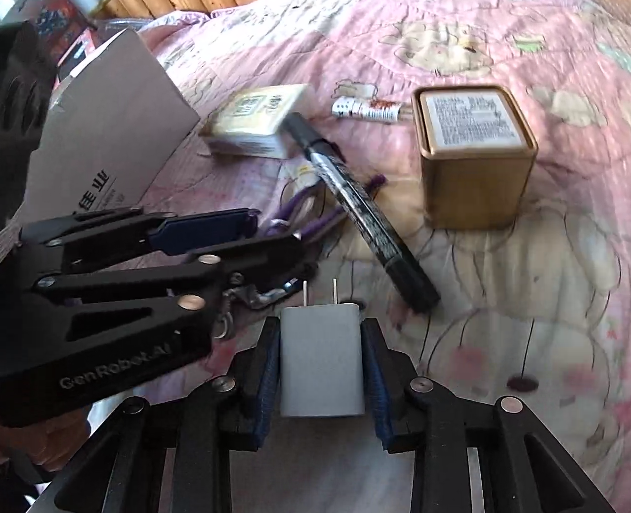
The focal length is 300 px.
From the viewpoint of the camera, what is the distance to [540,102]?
0.474ft

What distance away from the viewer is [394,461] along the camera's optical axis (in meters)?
0.099

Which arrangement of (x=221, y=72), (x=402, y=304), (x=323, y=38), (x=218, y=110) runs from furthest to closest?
(x=221, y=72) → (x=323, y=38) → (x=218, y=110) → (x=402, y=304)

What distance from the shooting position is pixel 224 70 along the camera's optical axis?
303 mm

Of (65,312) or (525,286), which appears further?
(525,286)

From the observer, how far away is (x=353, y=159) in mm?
173

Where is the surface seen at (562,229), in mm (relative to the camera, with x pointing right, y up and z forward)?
(120, 12, 112)

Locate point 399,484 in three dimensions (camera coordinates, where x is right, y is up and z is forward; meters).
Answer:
(0.033, -0.091, 0.093)

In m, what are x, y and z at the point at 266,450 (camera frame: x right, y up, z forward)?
(-0.022, -0.089, 0.117)

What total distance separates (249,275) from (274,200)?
7.2 cm

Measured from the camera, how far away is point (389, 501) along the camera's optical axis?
0.091 metres

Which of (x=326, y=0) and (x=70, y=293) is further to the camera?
(x=326, y=0)

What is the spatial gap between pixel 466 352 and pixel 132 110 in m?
0.282

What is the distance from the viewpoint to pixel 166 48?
505mm

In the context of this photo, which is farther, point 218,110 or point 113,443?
point 218,110

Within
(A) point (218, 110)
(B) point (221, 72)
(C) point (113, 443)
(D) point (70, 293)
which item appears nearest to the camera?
(C) point (113, 443)

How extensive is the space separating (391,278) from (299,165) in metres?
0.099

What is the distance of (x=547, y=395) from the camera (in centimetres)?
8.7

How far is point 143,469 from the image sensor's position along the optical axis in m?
0.050

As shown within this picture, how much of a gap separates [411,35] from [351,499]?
0.342 m

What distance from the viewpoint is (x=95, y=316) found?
0.065 meters

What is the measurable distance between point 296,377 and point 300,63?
10.62 inches
